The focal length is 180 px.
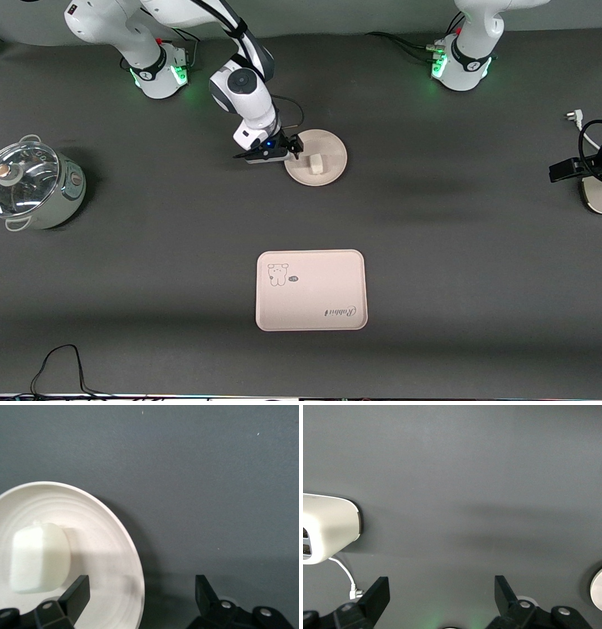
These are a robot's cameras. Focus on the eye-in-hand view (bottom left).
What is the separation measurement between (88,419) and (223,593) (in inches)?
8.69

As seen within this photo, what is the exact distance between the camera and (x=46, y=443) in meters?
0.19

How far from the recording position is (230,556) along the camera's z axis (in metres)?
0.17

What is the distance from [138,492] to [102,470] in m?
0.04

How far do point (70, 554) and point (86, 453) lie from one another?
107mm

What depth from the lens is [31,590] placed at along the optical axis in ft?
0.47

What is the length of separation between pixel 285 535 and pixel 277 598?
60mm

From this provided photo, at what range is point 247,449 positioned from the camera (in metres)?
0.16

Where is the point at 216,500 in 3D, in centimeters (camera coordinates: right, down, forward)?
(6.2, -1.6, 17.0)

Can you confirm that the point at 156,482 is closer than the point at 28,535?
No

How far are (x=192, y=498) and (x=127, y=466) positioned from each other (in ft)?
0.24

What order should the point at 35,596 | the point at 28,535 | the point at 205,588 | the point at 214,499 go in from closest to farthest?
the point at 205,588 → the point at 28,535 → the point at 214,499 → the point at 35,596

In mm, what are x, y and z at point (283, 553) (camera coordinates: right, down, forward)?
(122, 33, 164)

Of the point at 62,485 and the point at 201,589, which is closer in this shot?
the point at 201,589

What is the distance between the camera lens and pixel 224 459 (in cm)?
16.7

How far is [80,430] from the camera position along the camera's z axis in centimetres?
18.7

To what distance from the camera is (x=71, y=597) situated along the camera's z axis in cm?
12.0

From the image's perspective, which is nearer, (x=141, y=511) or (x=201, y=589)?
(x=201, y=589)

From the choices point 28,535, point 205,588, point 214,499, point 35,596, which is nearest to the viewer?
point 205,588

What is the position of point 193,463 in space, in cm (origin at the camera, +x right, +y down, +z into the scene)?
(4.1, -5.2, 17.1)

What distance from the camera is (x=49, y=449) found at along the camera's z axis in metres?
0.19

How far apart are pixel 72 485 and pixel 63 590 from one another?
115 millimetres

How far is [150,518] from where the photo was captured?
181 millimetres
